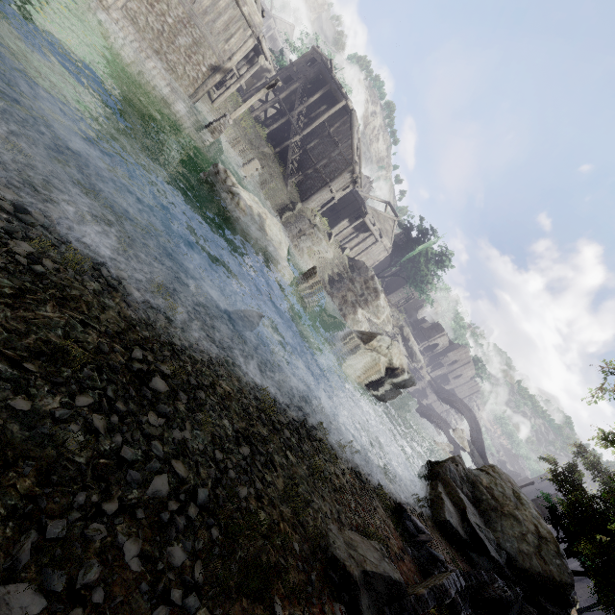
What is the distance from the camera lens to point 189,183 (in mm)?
13773

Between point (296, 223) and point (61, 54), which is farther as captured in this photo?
point (296, 223)

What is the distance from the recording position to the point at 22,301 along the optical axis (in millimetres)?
3275

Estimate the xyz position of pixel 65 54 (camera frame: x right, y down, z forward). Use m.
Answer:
(-8.12, -8.50, 10.33)

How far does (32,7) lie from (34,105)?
6776 mm

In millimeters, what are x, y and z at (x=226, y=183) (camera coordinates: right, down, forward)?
(-3654, -5599, 13836)

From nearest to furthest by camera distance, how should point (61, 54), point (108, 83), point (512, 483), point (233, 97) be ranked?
point (61, 54) < point (108, 83) < point (512, 483) < point (233, 97)

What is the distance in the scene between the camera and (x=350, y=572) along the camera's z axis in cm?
416

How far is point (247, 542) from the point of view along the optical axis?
337 cm

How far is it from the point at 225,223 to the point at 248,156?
15.4 m

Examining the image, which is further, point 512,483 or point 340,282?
point 340,282

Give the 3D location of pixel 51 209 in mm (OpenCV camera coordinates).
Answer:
(-4125, -1571, 4953)

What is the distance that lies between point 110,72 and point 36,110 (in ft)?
27.2

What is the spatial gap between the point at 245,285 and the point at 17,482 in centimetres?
1041

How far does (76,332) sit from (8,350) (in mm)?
815

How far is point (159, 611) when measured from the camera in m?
2.22

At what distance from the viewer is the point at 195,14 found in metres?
16.4

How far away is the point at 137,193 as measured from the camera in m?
8.89

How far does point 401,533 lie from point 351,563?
170 inches

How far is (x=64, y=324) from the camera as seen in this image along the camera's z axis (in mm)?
3521

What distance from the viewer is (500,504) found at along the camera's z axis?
15508 mm

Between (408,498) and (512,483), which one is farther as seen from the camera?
(512,483)

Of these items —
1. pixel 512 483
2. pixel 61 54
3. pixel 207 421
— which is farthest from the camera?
pixel 512 483
